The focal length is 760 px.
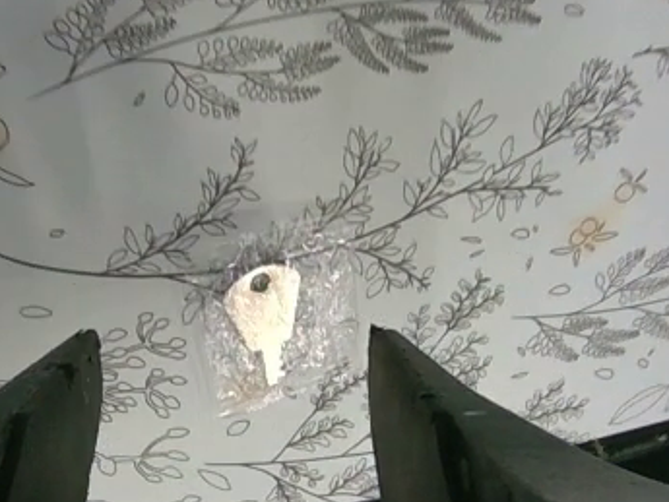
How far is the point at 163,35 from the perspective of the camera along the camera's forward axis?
15.0 cm

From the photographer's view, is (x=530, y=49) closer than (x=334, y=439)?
Yes

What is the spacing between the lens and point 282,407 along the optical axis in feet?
0.652

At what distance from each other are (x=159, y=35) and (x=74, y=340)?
6.3 cm

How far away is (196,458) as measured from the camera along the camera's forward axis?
0.642 feet

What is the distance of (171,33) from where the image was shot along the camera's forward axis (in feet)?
0.495

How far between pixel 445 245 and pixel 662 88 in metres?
0.066

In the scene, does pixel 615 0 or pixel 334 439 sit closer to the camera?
pixel 615 0

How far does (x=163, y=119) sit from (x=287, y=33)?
32 millimetres

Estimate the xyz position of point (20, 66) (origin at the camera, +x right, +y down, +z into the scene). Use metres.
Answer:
(-0.062, -0.036, 0.143)

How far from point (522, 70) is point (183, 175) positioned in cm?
8.3

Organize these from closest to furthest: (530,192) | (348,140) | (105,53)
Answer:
(105,53) < (348,140) < (530,192)

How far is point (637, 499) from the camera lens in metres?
0.074

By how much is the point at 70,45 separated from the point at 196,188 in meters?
0.040

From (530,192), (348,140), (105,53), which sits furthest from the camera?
(530,192)

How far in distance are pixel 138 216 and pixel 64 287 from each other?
2.3 cm

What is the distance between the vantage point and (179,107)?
0.157 metres

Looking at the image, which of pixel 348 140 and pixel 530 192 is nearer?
pixel 348 140

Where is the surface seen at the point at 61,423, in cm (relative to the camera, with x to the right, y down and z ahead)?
(-4.2, 2.6, 11.1)

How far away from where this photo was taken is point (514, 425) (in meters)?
0.101

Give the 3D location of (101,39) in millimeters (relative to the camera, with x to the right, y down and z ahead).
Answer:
(-46, -42, 146)

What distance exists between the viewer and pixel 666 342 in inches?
9.36

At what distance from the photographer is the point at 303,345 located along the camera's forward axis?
19.3cm
